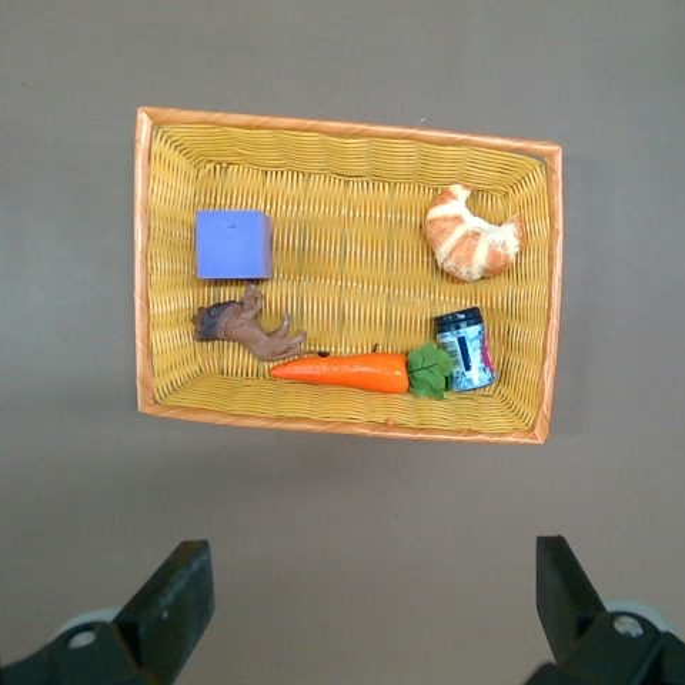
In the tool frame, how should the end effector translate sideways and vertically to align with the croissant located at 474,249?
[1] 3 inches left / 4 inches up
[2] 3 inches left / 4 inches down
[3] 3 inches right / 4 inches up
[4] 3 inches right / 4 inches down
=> [3]
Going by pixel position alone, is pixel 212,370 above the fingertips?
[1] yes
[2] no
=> [1]
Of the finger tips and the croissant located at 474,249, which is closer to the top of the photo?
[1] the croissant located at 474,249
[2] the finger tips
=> [1]
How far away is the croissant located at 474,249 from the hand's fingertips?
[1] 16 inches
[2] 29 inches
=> [1]
